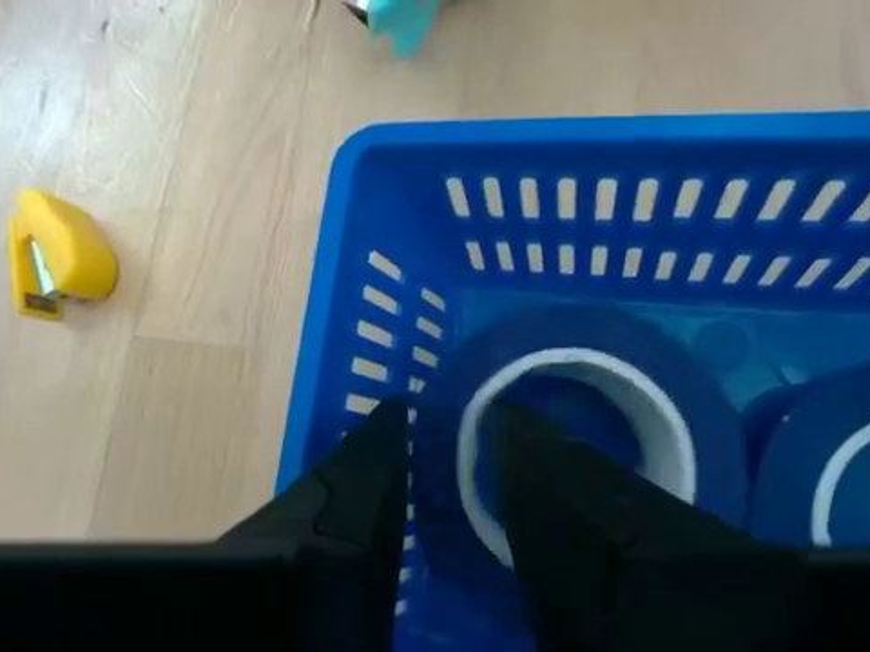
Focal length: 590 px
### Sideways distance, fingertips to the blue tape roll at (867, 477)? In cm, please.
right 8.3

